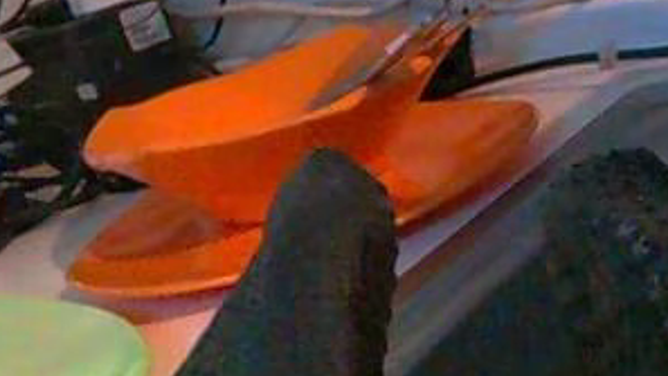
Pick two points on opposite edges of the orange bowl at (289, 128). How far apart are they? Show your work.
Physical span ≈ 13.2 cm
Edge pixels: (142, 181), (426, 79)
Apparent span = √((426 - 142)² + (181 - 79)²) = 302 px
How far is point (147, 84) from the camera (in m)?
0.701
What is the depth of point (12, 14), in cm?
73.5
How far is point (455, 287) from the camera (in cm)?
32.2
